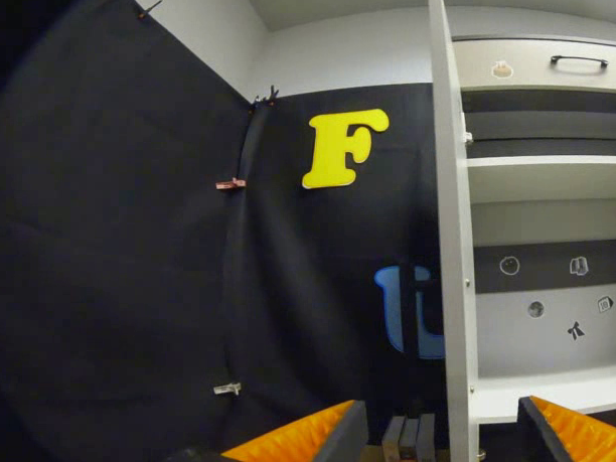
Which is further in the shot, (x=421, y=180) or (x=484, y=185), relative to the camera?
(x=421, y=180)

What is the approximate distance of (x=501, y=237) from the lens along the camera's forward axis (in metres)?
0.62

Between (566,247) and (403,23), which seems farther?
(403,23)

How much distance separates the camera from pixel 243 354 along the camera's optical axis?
3.136 ft

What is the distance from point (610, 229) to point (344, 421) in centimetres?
75.0

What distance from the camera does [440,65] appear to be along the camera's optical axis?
0.743 feet

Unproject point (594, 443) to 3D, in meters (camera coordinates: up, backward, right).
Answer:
(-0.087, -0.054, 0.088)

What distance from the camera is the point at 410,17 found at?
1.32m

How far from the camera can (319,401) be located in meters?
0.91

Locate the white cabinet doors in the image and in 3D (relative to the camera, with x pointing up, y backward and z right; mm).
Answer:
(451, 287), at (-41, -185, 89)

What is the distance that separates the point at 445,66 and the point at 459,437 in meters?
0.33

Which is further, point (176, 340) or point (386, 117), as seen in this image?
point (386, 117)

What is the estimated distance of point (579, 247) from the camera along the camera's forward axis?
0.52 m

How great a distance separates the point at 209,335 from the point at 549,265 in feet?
3.05

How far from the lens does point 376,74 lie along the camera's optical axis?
1273 millimetres

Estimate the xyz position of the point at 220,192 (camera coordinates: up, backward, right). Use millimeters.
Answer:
(138, -1029, -294)

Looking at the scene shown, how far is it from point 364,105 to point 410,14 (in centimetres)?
88.9

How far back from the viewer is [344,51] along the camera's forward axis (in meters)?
1.39
